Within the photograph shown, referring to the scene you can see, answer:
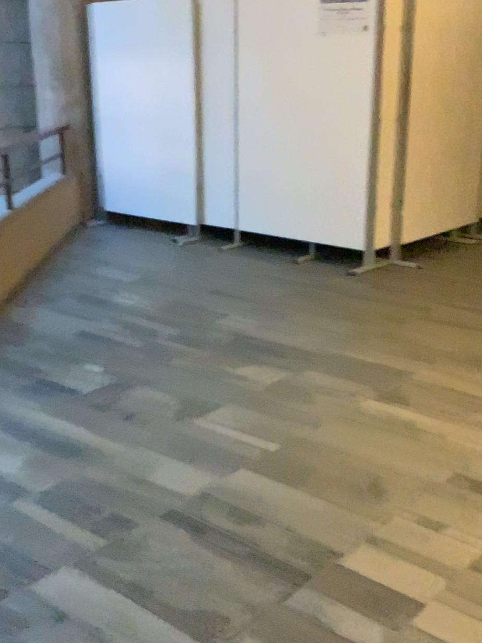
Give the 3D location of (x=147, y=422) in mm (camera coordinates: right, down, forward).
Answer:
(-391, 420, 3508)

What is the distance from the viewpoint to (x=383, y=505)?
286 centimetres

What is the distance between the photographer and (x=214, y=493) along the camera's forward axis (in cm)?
293

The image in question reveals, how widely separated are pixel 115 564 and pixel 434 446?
1.38 meters

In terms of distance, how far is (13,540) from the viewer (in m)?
2.64

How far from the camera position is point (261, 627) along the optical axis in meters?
2.25

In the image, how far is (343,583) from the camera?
244 cm

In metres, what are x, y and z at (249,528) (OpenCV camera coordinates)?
(0.03, 0.66, 2.71)

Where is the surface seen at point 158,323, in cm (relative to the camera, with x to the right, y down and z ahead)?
(-46, 1, 474)

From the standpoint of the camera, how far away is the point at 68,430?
344cm

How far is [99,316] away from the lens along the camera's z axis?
4868 mm

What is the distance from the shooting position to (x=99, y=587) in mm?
2409

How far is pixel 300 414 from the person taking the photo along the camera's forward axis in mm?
3575
